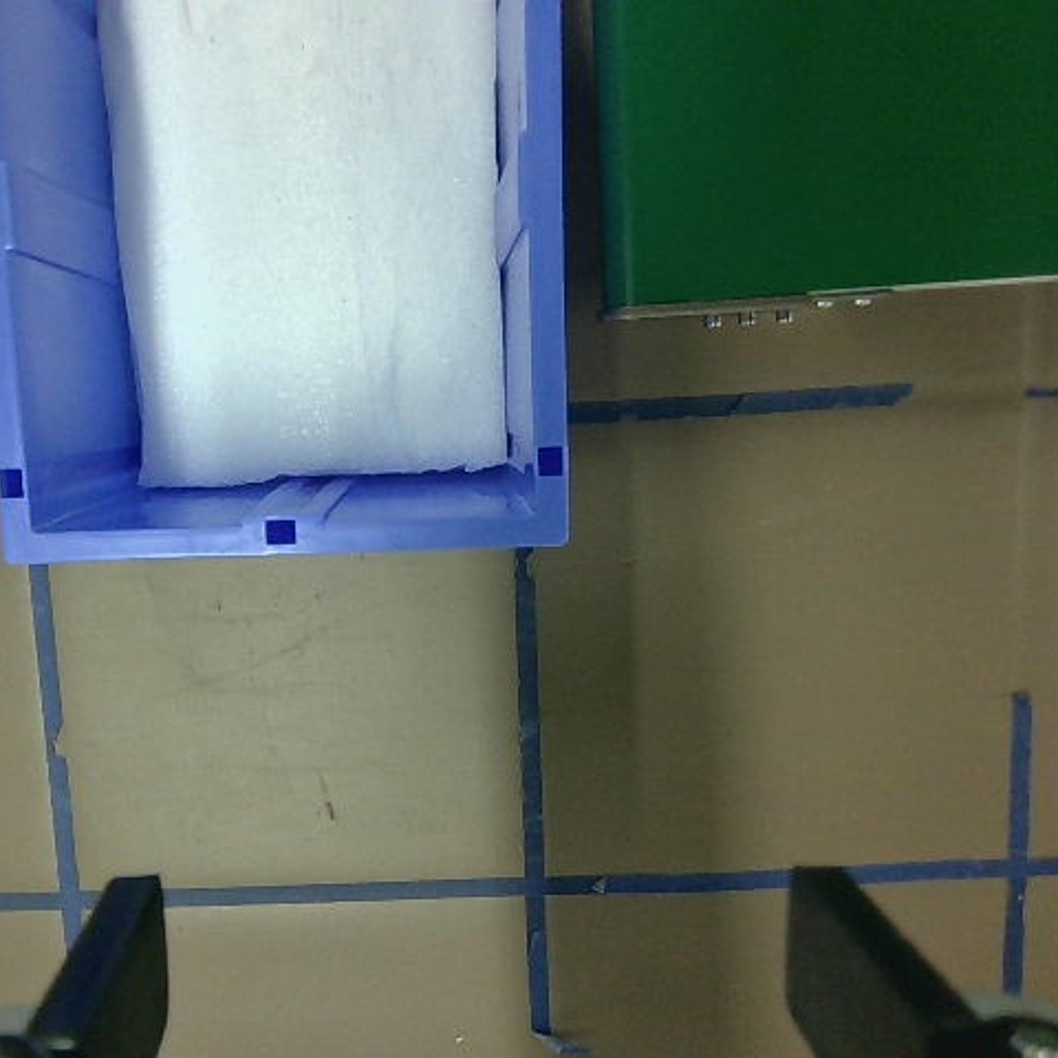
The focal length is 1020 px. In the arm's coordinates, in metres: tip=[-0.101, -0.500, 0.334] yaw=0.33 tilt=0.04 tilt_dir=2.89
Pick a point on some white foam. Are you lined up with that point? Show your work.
White foam: at (307, 142)
Going straight down, the gripper lands at: (443, 586)
Error right in the picture ≈ -0.057 m
Error up in the picture ≈ 0.201 m
Picture right, in the arm's axes = (cos(yaw), sin(yaw)) = (cos(0.33), sin(0.33)) = (0.946, 0.324)
Picture up, in the arm's axes = (-sin(yaw), cos(yaw)) = (-0.324, 0.946)
Move = error right × picture right + error up × picture up = -0.057 × (0.946, 0.324) + 0.201 × (-0.324, 0.946) = (-0.119, 0.172) m
Goal = tip + move = (-0.101, -0.500) + (-0.119, 0.172) = (-0.220, -0.328) m
Length of the move = √((-0.119)² + 0.172²) = 0.209 m
Lined up (within 0.02 m)? 0.209 ≥ 0.02, so no
